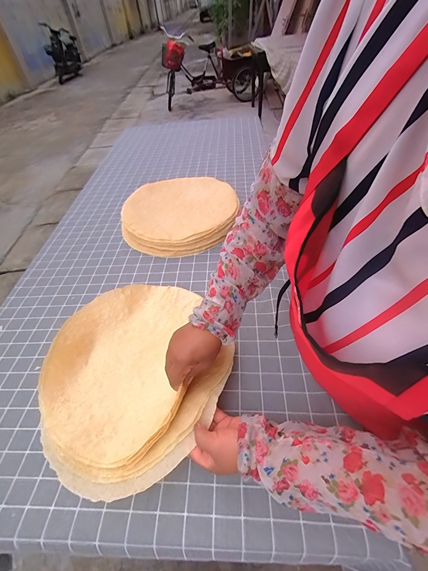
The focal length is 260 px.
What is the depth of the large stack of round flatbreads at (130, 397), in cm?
49.5
